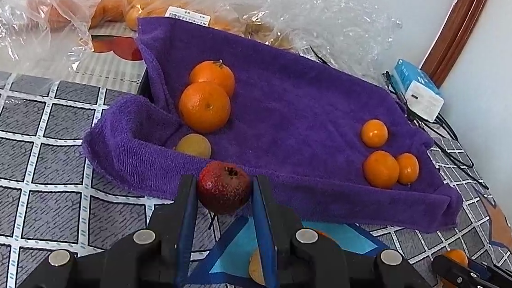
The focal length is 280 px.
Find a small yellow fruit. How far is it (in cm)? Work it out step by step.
Pixel: (192, 146)
Edges: (179, 141), (211, 148)
Size in the image = sqrt((211 - 179)^2 + (148 - 141)^2) = 33 px
Real size ≈ 2.2 cm
Depth = focal length * real size / size in the image = 280 * 2.2 / 33 = 18.7 cm
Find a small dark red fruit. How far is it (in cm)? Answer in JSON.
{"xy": [223, 187], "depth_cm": 11.1}
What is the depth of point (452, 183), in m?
0.306
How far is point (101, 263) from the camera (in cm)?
6.8
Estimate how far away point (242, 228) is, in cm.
17.7
